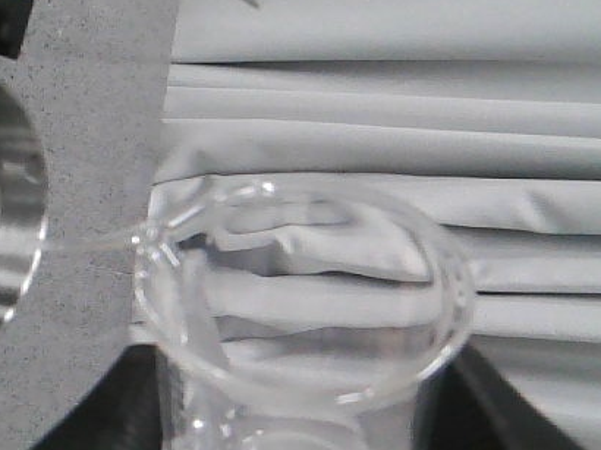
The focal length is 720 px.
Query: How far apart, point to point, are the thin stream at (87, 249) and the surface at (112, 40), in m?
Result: Around 0.165 meters, point to point.
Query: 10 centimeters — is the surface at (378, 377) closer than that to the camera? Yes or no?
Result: No.
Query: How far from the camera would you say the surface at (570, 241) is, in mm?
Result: The camera is 609 millimeters from the surface at (570, 241).
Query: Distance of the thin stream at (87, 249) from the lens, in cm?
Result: Close to 56.0 centimeters.
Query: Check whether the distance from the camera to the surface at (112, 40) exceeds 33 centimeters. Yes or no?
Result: Yes.
